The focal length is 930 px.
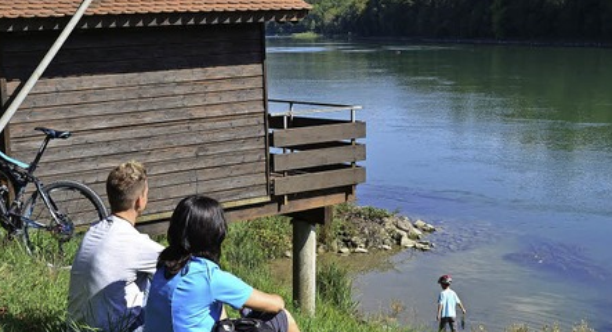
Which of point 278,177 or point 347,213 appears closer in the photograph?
point 278,177

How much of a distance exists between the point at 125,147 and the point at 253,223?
11493 millimetres

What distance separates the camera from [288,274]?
2012cm

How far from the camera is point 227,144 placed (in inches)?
440

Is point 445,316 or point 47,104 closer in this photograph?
point 47,104

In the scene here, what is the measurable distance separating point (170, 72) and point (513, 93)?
129ft

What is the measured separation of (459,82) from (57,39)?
152ft

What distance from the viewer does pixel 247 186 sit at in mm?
11422

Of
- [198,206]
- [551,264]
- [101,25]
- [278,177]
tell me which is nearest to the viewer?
[198,206]

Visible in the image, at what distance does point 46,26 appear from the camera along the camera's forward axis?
9.44 m

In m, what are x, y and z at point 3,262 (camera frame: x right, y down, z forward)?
(-2.31, 0.73, 7.01)

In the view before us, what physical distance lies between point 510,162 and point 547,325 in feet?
44.2

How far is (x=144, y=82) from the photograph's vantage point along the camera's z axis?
1047 centimetres

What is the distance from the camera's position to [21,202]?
26.7ft

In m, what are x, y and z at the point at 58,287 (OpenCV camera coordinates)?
(-1.75, 0.86, 6.53)

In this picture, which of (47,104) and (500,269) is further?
(500,269)

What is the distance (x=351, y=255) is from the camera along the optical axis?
2271cm

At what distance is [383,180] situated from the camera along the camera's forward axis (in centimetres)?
2921

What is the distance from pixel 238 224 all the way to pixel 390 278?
392 cm

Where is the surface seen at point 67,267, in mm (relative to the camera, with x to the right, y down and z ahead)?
(-1967, 836, 7590)

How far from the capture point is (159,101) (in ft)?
34.8

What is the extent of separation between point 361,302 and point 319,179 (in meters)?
6.96

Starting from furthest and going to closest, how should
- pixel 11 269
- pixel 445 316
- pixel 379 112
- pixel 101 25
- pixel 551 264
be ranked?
pixel 379 112, pixel 551 264, pixel 445 316, pixel 101 25, pixel 11 269
